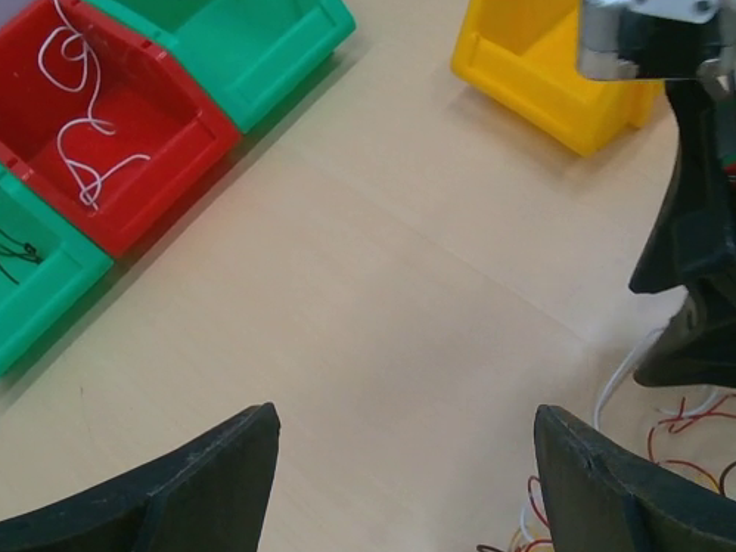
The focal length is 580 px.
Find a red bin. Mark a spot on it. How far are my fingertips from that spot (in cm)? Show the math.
Where the fingertips would meet: pixel (404, 415), depth ~ 14.9 cm
Red bin: pixel (155, 115), depth ~ 45.1 cm
Ahead = object depth - fingertip depth = 45.1 - 14.9 = 30.2 cm
Right of the fingertips ~ -20.9 cm
Down from the fingertips ~ -20.2 cm
Distance = sqrt(ahead**2 + right**2 + down**2) = sqrt(30.2**2 + (-20.9)**2 + (-20.2)**2) = 41.9 cm
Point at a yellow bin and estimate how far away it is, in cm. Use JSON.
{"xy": [575, 114], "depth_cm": 34.0}
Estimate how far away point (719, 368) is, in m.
0.236
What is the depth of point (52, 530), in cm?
7.1
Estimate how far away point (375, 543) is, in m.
0.303
